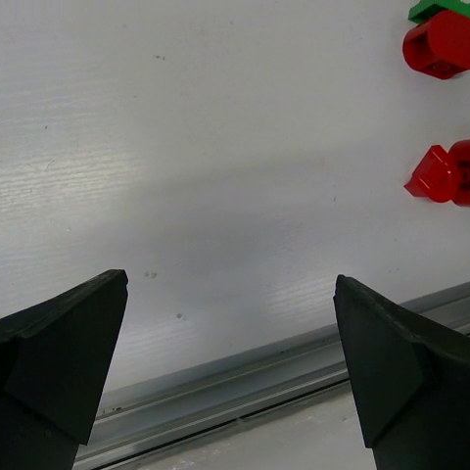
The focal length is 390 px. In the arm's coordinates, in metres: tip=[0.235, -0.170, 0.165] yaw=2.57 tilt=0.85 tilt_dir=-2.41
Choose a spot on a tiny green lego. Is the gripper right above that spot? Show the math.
Tiny green lego: pixel (418, 15)
Going straight down, the gripper lands at: (177, 245)
Offset right in the image ≈ 0.198 m
Offset up in the image ≈ 0.194 m
Image right, in the arm's axes = (cos(yaw), sin(yaw)) = (cos(2.57), sin(2.57)) = (-0.841, 0.541)
Image up, in the arm's axes = (-sin(yaw), cos(yaw)) = (-0.541, -0.841)
Move = offset right × image right + offset up × image up = 0.198 × (-0.841, 0.541) + 0.194 × (-0.541, -0.841) = (-0.271, -0.056) m
Target = tip + move = (0.235, -0.170) + (-0.271, -0.056) = (-0.036, -0.226) m
Length of the move = √((-0.271)² + (-0.056)²) = 0.277 m
Lined up (within 0.02 m)? 0.277 ≥ 0.02, so no
